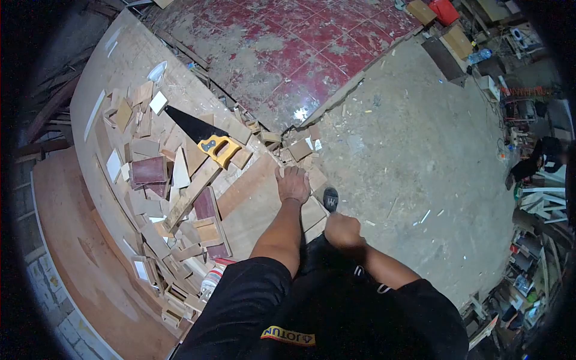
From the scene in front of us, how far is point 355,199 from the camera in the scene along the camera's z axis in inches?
55.14

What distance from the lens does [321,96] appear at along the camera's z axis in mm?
1123

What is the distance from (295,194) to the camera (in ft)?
1.902

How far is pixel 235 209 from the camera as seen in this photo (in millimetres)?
643

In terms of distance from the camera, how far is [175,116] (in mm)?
594

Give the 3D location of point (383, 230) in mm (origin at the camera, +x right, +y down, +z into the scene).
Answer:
(748, 386, 1458)

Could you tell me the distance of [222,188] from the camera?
0.649m

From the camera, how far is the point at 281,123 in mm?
1177

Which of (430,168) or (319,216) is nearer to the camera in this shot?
(319,216)

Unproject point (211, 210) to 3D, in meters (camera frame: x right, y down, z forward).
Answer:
(-0.317, 0.088, 0.623)

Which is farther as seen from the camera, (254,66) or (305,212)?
(254,66)

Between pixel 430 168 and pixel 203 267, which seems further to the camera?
pixel 430 168

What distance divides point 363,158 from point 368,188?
241mm

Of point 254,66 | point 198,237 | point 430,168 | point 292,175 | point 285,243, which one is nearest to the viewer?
point 285,243

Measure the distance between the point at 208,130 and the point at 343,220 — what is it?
545 mm

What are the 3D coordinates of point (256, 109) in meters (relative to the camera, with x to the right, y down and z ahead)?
(-0.283, -0.524, 1.162)

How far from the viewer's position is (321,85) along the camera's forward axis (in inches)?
43.18

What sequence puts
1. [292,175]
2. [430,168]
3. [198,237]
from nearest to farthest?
[292,175] < [198,237] < [430,168]

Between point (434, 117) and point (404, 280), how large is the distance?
1523 millimetres

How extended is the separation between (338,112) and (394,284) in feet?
3.922

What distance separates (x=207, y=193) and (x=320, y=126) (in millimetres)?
938

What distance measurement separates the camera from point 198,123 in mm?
598

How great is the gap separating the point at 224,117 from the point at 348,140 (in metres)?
0.960
